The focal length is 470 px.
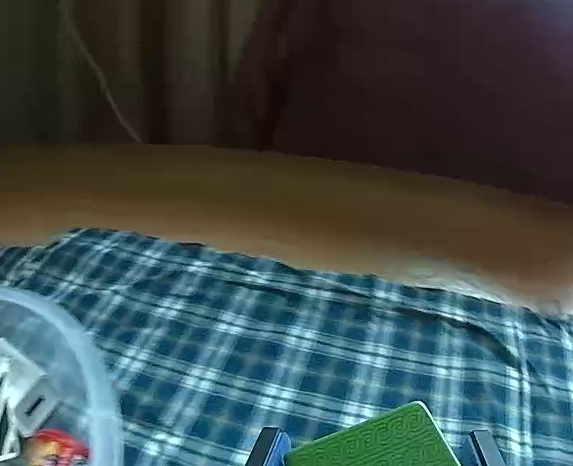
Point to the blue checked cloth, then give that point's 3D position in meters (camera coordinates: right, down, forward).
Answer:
(525, 381), at (0.145, 0.088, 0.248)

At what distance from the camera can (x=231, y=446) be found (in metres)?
0.220

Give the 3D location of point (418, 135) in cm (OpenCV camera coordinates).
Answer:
(13.4, -10.5, 47.2)

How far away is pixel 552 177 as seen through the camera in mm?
428

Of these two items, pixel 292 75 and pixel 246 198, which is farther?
pixel 292 75

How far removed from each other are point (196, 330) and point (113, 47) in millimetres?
508

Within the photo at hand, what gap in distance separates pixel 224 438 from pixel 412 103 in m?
0.376

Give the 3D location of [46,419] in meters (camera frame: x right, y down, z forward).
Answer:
(-0.139, 0.094, 0.223)

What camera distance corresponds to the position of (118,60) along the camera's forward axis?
2.060ft

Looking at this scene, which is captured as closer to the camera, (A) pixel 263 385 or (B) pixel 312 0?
(A) pixel 263 385

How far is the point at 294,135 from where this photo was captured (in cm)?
53.3

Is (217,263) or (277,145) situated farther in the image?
(277,145)

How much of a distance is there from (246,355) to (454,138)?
31.9 centimetres

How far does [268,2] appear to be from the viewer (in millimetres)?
495

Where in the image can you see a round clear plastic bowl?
(99, 381)

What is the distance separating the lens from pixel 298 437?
224mm

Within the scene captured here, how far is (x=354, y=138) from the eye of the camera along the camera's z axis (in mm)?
503

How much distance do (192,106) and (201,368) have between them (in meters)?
0.439

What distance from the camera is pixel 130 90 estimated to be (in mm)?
659
